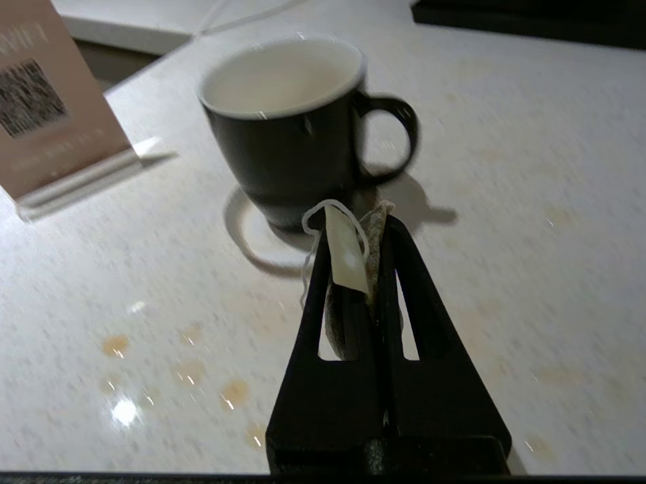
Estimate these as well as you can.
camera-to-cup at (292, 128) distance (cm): 21.3
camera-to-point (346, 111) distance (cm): 22.3
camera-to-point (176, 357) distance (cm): 23.4
